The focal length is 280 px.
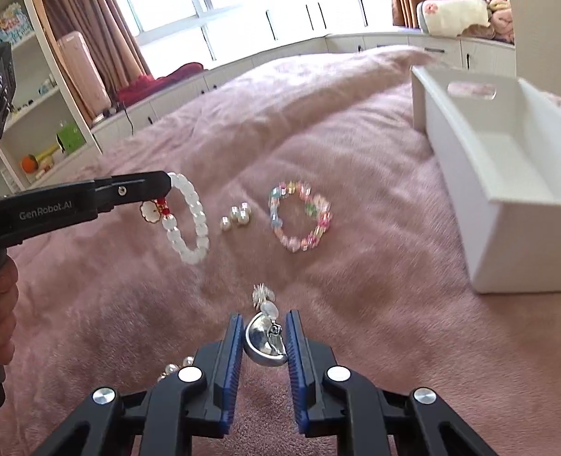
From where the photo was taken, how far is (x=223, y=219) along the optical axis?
0.964ft

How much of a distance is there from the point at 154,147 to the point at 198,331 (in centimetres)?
61.9

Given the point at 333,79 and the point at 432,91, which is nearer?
the point at 432,91

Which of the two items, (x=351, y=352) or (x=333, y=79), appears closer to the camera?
(x=351, y=352)

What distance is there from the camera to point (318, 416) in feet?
0.195

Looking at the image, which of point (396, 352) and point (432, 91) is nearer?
point (396, 352)

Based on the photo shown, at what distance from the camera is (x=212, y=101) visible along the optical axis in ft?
2.884

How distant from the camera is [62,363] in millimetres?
205

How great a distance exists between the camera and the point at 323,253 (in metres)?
0.249

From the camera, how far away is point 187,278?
0.258 m

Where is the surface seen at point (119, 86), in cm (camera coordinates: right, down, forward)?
(-99.8, -92.2, 142.7)

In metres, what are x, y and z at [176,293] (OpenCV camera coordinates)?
(-0.098, 0.060, 0.248)

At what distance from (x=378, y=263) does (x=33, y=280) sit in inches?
18.01

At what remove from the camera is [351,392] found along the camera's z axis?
6.4 cm

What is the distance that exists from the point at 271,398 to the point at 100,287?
0.744 feet

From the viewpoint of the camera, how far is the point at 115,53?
131.4cm

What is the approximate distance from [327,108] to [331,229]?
0.934ft
